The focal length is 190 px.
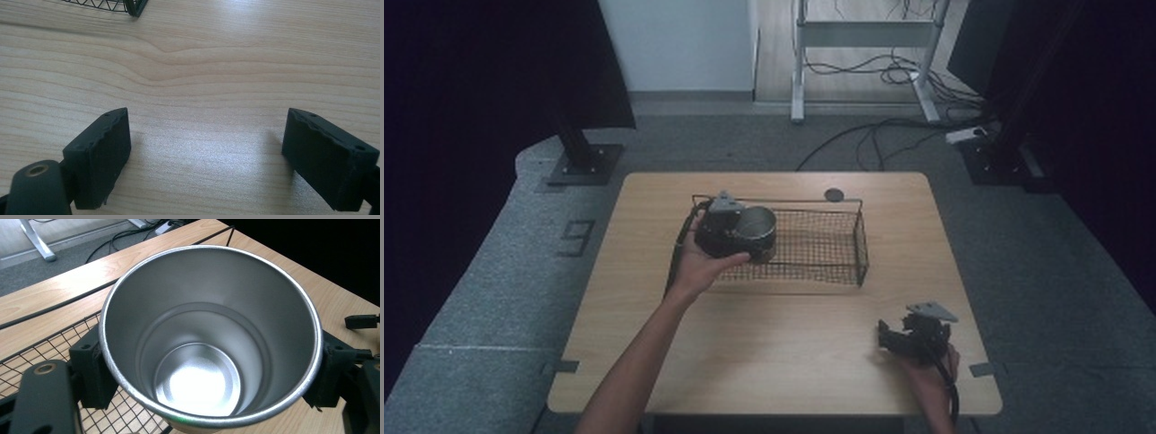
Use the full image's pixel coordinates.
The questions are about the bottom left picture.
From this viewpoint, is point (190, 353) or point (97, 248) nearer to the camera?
point (190, 353)

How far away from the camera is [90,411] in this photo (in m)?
0.229

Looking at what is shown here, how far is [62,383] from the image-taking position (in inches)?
2.38

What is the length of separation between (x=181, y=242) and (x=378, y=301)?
22.39 inches

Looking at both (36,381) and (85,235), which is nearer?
(36,381)

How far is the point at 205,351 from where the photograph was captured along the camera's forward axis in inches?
5.23

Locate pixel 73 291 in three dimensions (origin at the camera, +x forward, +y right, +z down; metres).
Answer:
(0.340, -0.203, -0.062)

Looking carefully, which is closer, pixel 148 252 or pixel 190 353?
pixel 190 353

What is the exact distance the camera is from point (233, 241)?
488 mm

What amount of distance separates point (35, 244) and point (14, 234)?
232 millimetres

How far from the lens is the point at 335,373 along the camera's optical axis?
71 millimetres

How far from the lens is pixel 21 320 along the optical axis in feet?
0.499

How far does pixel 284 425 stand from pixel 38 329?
367 mm

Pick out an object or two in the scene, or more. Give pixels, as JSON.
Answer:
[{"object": "shiny steel cup", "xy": [211, 335]}]

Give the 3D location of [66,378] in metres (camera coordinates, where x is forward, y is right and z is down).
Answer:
(0.063, -0.040, 0.017)

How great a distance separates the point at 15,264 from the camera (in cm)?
130.5

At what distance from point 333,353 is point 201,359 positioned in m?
0.076

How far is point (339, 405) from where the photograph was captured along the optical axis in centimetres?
26.1
